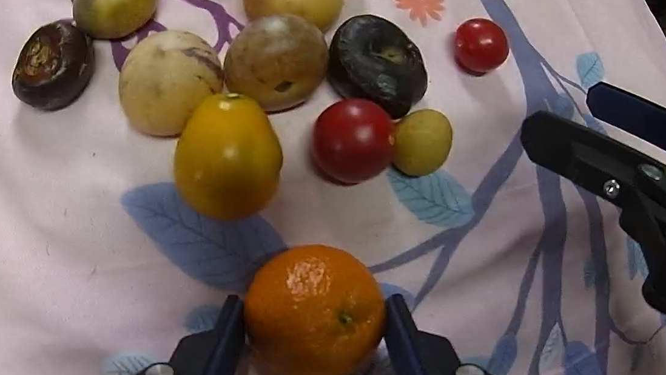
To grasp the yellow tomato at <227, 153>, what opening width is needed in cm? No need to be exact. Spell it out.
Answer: Four centimetres.
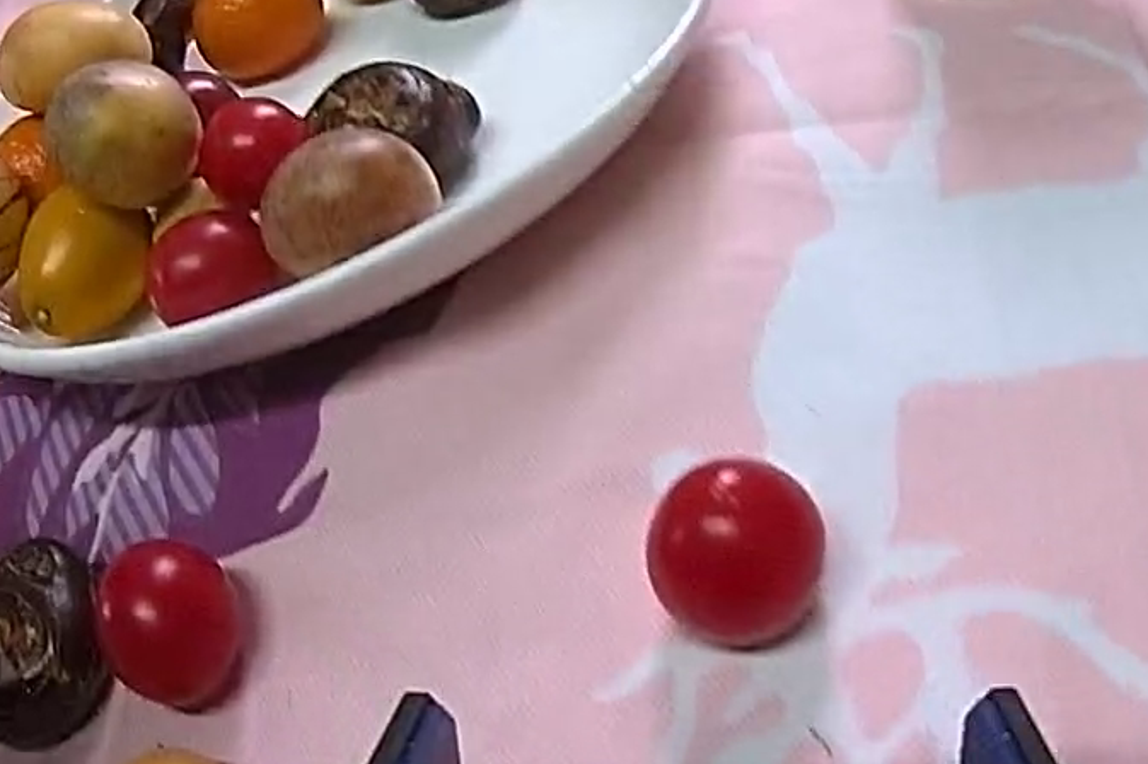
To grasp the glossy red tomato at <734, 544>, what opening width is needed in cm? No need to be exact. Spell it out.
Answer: Three centimetres.
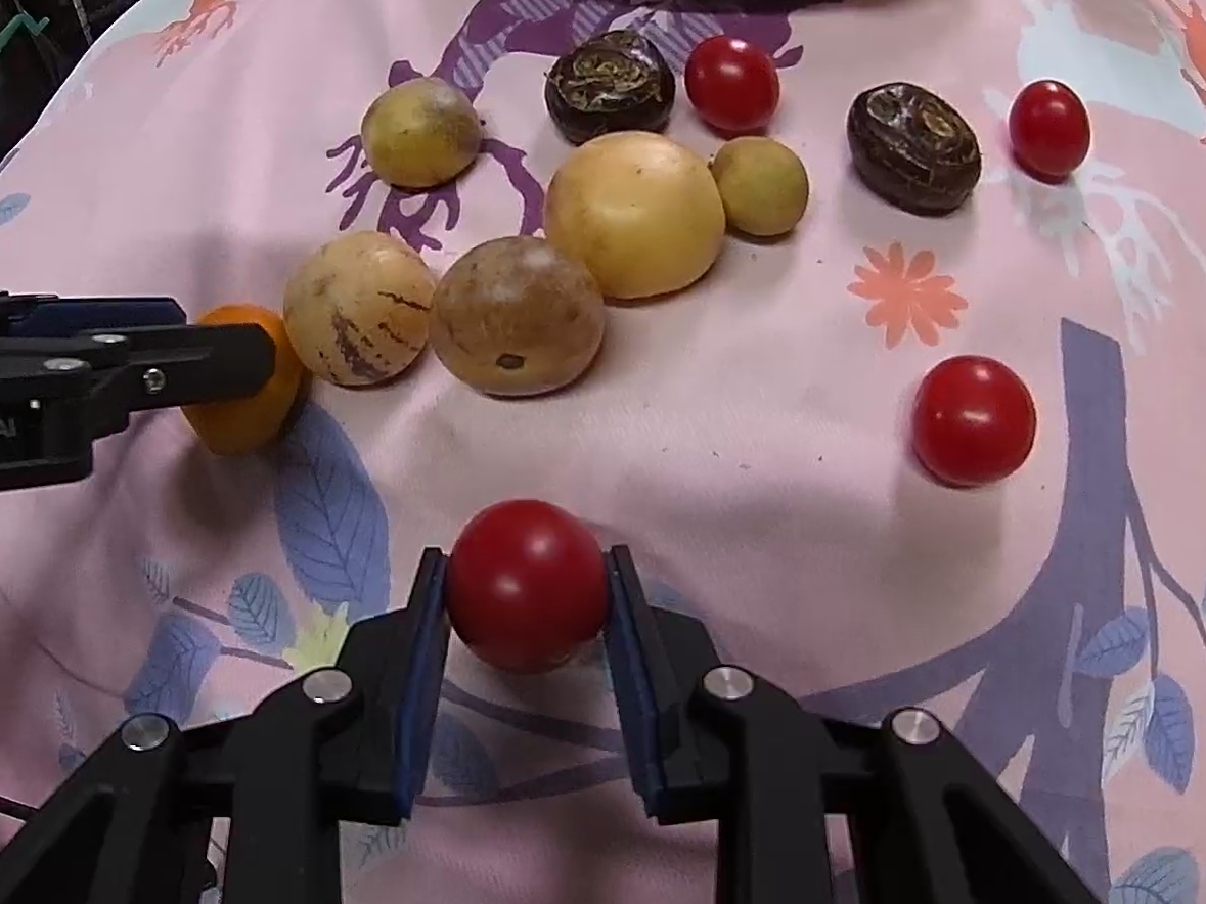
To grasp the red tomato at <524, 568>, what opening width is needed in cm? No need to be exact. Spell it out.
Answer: Three centimetres.
